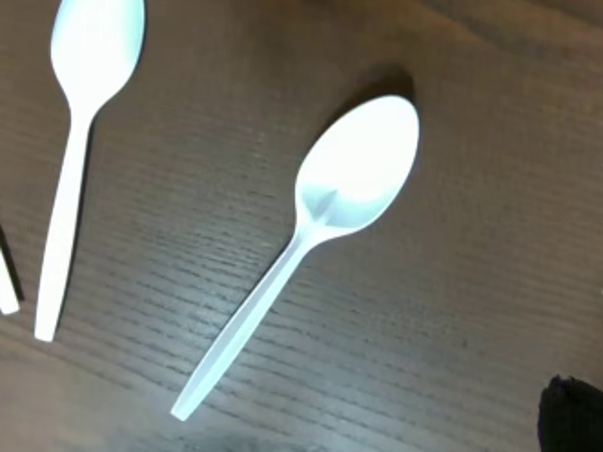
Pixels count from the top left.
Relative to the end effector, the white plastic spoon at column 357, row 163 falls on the right.
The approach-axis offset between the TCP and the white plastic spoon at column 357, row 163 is 14 cm.
